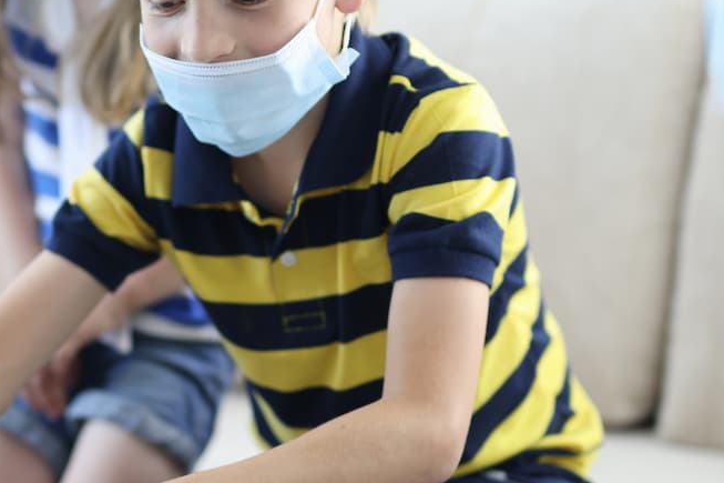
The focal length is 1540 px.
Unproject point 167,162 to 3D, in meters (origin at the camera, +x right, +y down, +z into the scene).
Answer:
(-0.15, -0.06, 1.19)

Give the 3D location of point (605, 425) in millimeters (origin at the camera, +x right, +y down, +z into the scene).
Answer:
(271, 205, 1732)

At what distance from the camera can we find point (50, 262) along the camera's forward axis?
118 centimetres

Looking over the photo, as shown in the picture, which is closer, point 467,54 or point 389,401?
point 389,401

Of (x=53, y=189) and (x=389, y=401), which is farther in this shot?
(x=53, y=189)

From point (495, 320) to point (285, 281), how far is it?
0.16m

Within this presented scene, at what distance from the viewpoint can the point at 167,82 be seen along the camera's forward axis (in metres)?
1.06

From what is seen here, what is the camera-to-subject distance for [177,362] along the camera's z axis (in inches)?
58.6

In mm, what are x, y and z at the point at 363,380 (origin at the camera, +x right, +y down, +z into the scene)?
(1, 104, 1151)

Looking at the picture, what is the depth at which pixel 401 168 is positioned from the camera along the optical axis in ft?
3.62

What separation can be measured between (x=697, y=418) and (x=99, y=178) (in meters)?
0.75

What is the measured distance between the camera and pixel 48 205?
5.15 feet

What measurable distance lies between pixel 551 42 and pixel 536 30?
0.08 ft

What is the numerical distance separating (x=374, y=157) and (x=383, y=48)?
0.10 m

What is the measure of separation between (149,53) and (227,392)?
68 centimetres

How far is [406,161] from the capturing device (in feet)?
3.63

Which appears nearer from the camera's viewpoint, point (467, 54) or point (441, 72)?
point (441, 72)

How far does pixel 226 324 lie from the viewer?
1194 mm

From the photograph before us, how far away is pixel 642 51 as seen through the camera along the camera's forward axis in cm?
173

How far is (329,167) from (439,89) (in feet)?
0.33

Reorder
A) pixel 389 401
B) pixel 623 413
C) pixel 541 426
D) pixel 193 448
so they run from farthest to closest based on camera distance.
1. pixel 623 413
2. pixel 193 448
3. pixel 541 426
4. pixel 389 401

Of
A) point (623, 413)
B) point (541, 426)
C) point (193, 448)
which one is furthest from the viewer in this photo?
point (623, 413)

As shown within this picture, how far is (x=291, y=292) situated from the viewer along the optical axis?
1157 millimetres
